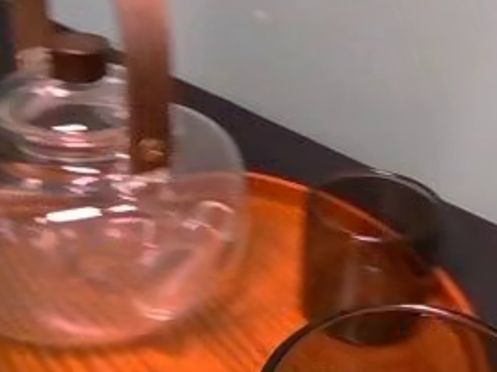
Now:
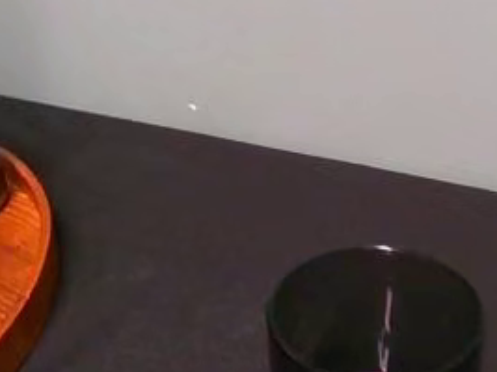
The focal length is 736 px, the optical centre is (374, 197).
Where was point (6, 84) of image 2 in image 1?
[393, 163]
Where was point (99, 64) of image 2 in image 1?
out of view
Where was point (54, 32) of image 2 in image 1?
[463, 130]
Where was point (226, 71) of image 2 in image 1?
out of view
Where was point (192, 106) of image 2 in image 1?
out of view
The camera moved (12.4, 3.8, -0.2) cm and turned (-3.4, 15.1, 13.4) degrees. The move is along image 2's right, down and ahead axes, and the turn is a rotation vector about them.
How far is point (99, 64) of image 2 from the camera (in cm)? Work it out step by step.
In image 1: out of view, so can't triangulate
Depth ≈ 46.5 cm
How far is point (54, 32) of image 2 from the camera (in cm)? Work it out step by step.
In image 1: (463, 130)
Lens distortion: small
Without the rotation = (463, 130) rotated by (3.4, -15.1, -13.4) degrees = (246, 89)
Disparity in x = 246 - 54 = 192 px
Pixels from centre = 246 - 374 = -128 px
Depth = (focal length * move right - pixels from centre * move ahead) / disparity = (736 * 12.4 - (-128) * (-0.2)) / 192 = (9126.4 - 25.6) / 192 = 9100.8 / 192 = 47.4 cm
